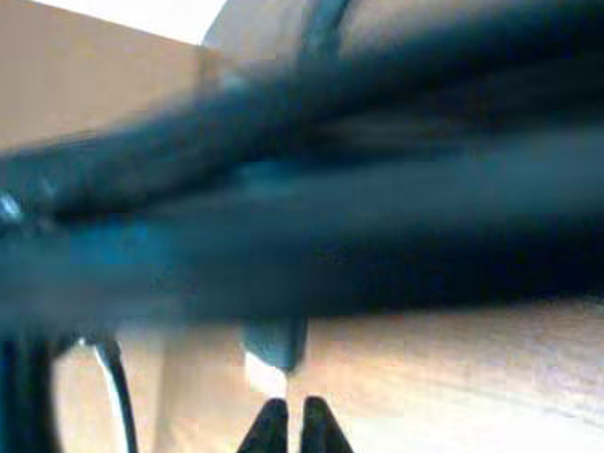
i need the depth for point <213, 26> Roughly 84.9 centimeters.
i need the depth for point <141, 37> Roughly 88.6 centimeters.
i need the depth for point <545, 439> Roughly 20.2 centimeters.
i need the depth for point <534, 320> Roughly 21.5 centimeters.
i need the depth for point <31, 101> Roughly 79.6 centimeters.
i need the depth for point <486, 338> Roughly 23.7 centimeters.
